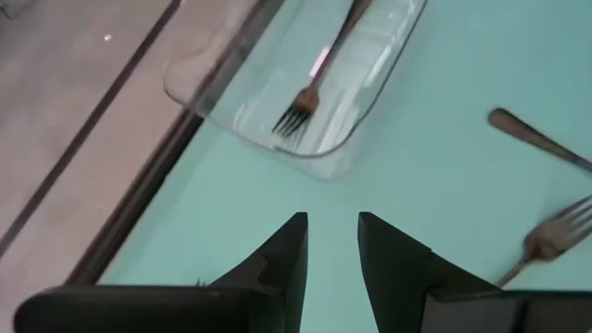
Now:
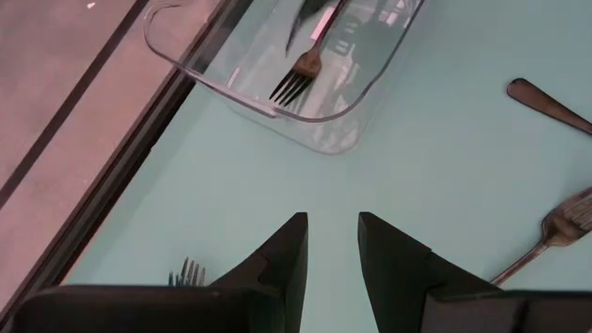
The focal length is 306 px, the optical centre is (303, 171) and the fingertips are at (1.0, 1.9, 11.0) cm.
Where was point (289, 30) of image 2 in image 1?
[289, 69]
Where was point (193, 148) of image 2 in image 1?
[204, 177]
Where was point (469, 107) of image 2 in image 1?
[453, 135]
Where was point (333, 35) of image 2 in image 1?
[329, 73]
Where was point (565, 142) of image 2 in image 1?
[542, 167]
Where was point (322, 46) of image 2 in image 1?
[319, 83]
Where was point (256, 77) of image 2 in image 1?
[260, 111]
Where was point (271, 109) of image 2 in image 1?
[272, 146]
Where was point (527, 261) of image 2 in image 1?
[511, 278]
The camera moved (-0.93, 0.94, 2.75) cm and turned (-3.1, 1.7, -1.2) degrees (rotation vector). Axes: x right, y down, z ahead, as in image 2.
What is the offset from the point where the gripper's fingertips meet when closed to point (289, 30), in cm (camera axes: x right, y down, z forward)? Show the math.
In image 1: (289, 69)
Lens distortion: small
Without the rotation = (289, 69) rotated by (3.1, -1.7, 1.2) degrees = (282, 50)
Disparity in y = 50 - 30 = 20 px
Pixels from centre = 50 - 171 = -121 px
Depth = (focal length * move down - pixels from centre * move ahead) / disparity = (306 * 0.94 - (-121) * 2.75) / 20 = (287.64 - (-332.75)) / 20 = 620.39 / 20 = 31.0 cm
Right of the camera = (x - centre x) * depth / focal length = (289 - 303) * 31.0 / 306 = -1.4 cm
Down from the camera = (y - centre y) * depth / focal length = (30 - 171) * 31.0 / 306 = -14.3 cm
From the fingertips = (right, down, depth) - fingertips = (-1.4, -14.3, 31.0) - (1.0, 1.9, 11.0) = (-2.4, -16.2, 20.0) cm
Between the fingers? no
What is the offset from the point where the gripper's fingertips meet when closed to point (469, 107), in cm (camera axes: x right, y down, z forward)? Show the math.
In image 1: (453, 135)
Lens distortion: small
Without the rotation = (453, 135) rotated by (3.1, -1.7, 1.2) degrees = (444, 122)
Disparity in x = 444 - 469 = -25 px
Pixels from centre = 444 - 303 = 141 px
Depth = (focal length * move right - pixels from centre * move ahead) / disparity = (306 * (-0.93) - 141 * 2.75) / (-25) = (-284.58 - 387.75) / (-25) = -672.33 / (-25) = 26.9 cm
Right of the camera = (x - centre x) * depth / focal length = (469 - 303) * 26.9 / 306 = 14.6 cm
Down from the camera = (y - centre y) * depth / focal length = (107 - 171) * 26.9 / 306 = -5.6 cm
From the fingertips = (right, down, depth) - fingertips = (14.6, -5.6, 26.9) - (1.0, 1.9, 11.0) = (13.6, -7.5, 15.9) cm
Between the fingers? no
